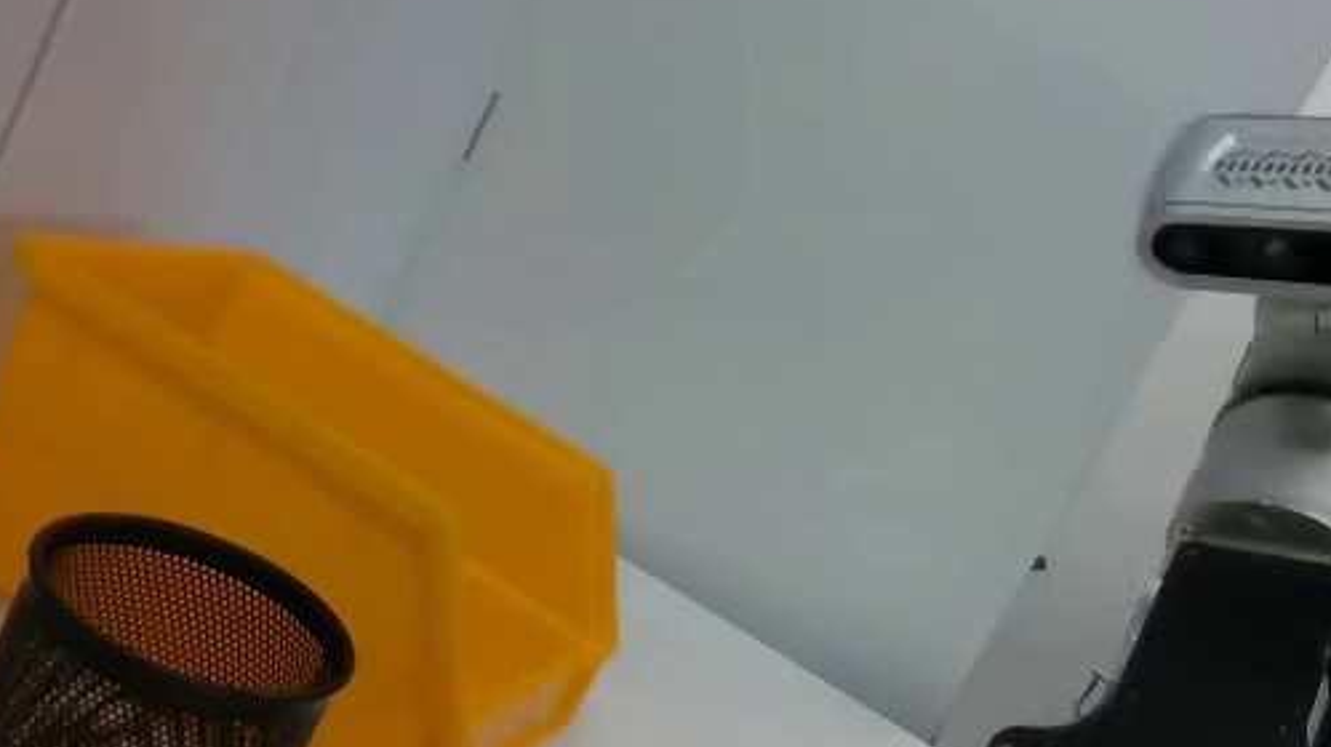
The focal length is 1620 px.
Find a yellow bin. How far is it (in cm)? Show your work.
Location: (182, 382)
Endpoints: (3, 361), (571, 710)
Apparent span = √((571 - 3)² + (710 - 361)²) = 667 px
Physical span ≈ 23.7 cm
Distance = focal length · physical span / apparent span = 1620 · 23.7 / 667 = 57.6 cm
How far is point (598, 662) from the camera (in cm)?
61.0
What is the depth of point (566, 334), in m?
0.951
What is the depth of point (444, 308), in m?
0.966
